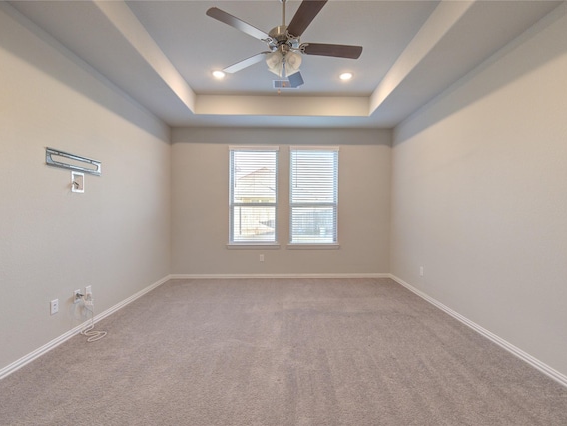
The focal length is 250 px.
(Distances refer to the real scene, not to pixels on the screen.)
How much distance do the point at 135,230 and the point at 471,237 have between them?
3.85m

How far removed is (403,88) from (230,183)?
9.30 ft

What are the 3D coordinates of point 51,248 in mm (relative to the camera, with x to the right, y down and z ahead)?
(-1905, 290, 2070)

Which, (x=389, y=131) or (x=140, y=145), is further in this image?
(x=389, y=131)

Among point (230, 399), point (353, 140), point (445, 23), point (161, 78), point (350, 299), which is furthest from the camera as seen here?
point (353, 140)

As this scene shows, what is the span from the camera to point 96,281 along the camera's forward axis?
2574 millimetres

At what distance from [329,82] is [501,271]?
2.79 m

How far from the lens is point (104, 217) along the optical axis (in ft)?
8.82

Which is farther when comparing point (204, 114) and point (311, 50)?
point (204, 114)

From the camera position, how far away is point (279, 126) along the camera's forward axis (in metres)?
4.19

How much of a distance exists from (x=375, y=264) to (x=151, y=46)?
13.9ft

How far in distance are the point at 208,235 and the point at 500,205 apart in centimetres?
379

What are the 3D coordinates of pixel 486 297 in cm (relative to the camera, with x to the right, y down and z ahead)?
(185, 77, 230)

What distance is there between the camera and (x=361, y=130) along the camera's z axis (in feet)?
14.2

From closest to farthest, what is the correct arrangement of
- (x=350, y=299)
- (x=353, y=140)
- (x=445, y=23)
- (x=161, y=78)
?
(x=445, y=23)
(x=161, y=78)
(x=350, y=299)
(x=353, y=140)

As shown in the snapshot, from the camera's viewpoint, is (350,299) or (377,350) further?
(350,299)

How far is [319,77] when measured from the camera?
3.17 metres

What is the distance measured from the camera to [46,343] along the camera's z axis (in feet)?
6.63

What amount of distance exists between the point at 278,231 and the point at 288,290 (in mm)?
1086

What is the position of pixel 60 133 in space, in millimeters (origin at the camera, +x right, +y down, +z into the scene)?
(-1896, -675, 2142)

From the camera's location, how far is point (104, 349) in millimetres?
2067

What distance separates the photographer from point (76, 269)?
232cm

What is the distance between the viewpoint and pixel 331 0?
6.62 feet
